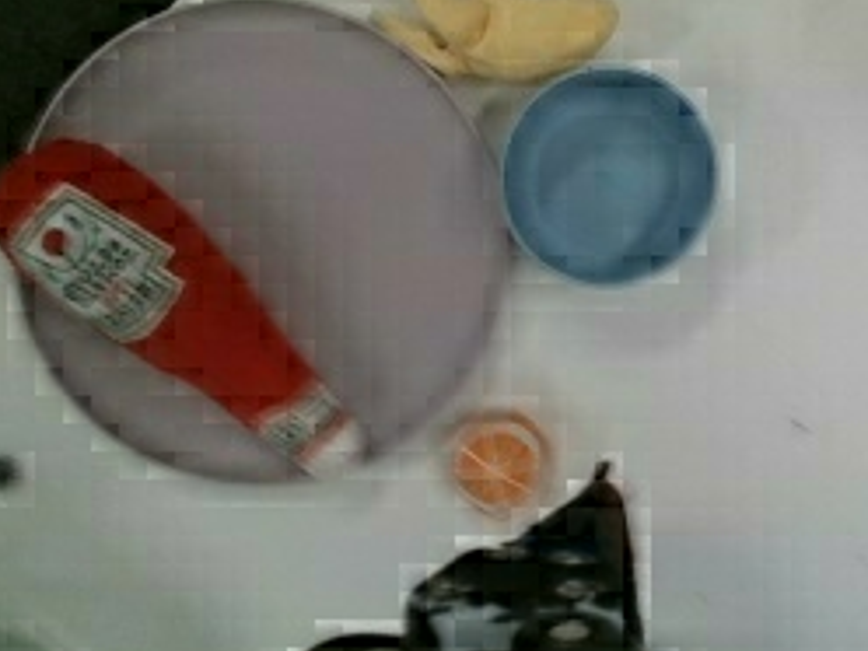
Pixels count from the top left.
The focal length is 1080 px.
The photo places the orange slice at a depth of 59 cm.
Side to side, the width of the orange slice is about 6 cm.
